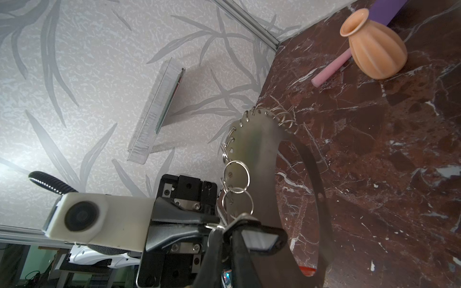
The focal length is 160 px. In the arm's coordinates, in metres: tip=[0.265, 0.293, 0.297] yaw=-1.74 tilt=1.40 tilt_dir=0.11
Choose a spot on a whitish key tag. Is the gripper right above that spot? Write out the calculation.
Whitish key tag: at (259, 239)
Where the gripper would land: (415, 277)
Gap right in the image ~ 0.010 m (measured parallel to the ground, though from here the point appears left of the landing spot)
Gap up in the image ~ 0.000 m
Image right, in the arm's axes = (cos(yaw), sin(yaw)) = (cos(-1.74), sin(-1.74)) = (-0.168, -0.986)
Image up, in the arm's axes = (-sin(yaw), cos(yaw)) = (0.986, -0.168)
Move = gap right * image right + gap up * image up = 0.010 * (-0.168, -0.986) + 0.000 * (0.986, -0.168) = (-0.002, -0.010) m
Target = tip + move = (0.265, 0.293) + (-0.002, -0.010) = (0.263, 0.283) m
Length of the move = sqrt((-0.002)**2 + (-0.010)**2) = 0.010 m
Lined up (within 0.02 m)? 0.010 < 0.02, so yes
